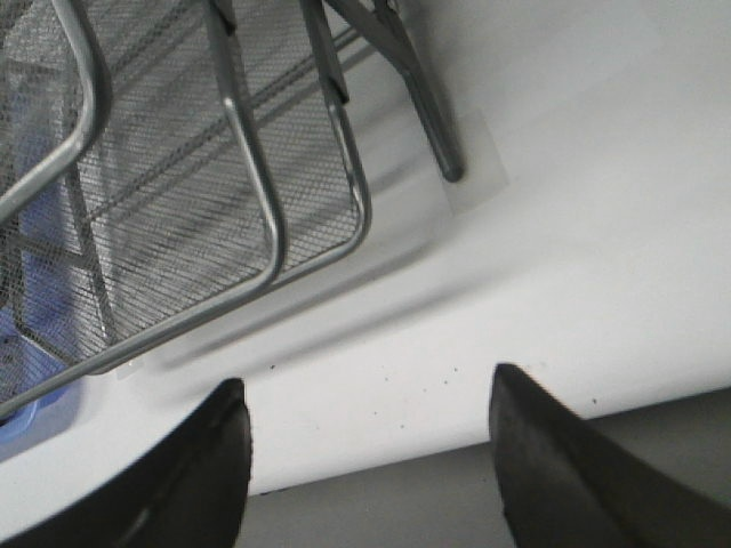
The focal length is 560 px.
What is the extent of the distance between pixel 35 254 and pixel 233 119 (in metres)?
0.275

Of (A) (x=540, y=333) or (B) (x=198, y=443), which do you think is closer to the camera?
(B) (x=198, y=443)

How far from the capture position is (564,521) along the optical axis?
77 mm

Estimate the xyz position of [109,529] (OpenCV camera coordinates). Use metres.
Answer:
(-0.029, 0.031, 0.065)

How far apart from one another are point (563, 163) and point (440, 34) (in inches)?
3.71

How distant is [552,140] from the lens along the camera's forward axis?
242mm

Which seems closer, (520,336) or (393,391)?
(520,336)

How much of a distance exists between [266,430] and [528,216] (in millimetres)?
186

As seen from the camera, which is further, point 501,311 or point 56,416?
point 56,416

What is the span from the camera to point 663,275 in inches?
8.38

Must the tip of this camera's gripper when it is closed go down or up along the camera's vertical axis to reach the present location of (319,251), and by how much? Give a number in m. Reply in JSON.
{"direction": "up", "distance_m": 0.036}

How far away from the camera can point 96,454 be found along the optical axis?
0.417 meters

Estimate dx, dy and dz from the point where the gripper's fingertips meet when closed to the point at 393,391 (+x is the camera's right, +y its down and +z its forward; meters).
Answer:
(0.012, 0.031, 0.157)

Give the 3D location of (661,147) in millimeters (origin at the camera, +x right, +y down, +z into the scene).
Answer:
(115, -43, 218)

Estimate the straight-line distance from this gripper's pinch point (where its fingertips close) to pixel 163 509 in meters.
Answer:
0.054

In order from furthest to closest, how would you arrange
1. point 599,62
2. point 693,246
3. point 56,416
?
point 56,416 → point 599,62 → point 693,246

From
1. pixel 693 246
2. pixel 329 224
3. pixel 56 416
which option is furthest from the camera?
pixel 56 416

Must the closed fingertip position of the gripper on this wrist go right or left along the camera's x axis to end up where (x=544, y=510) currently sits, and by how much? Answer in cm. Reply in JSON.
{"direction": "right", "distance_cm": 2.5}

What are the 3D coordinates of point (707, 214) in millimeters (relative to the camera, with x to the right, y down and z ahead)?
(126, -17, 207)

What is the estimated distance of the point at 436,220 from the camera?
0.270 meters

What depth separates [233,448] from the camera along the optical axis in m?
0.100

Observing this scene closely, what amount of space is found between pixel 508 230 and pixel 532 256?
0.053ft

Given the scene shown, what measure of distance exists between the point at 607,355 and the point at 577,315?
1.9cm

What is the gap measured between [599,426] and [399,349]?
9.3cm

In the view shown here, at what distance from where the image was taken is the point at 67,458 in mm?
436

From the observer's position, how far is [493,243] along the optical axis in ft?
0.827

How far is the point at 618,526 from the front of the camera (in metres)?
0.061
